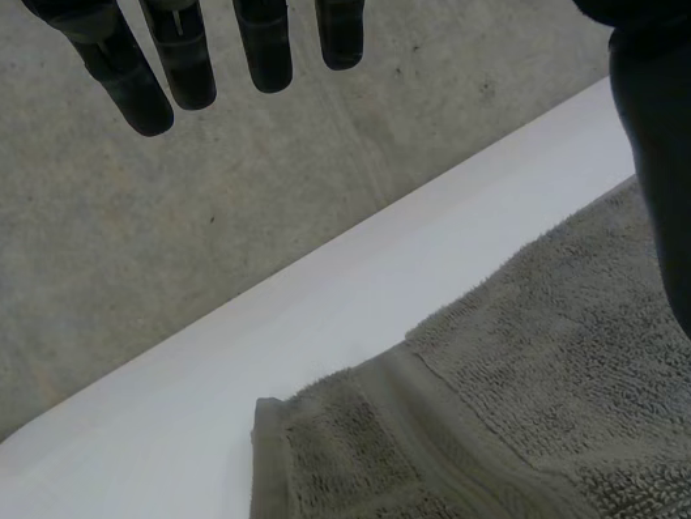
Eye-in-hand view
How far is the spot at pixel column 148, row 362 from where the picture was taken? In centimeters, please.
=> About 58.8 centimeters.
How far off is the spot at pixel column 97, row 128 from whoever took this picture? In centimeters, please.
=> Its depth is about 58.2 centimeters.
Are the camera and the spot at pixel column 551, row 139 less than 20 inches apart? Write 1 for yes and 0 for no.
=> 0
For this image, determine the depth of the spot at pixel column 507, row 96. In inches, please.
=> The depth is 29.0 inches.
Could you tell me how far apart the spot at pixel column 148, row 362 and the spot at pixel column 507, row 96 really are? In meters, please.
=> 0.599 meters
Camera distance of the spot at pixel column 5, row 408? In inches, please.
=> Roughly 23.6 inches from the viewpoint.
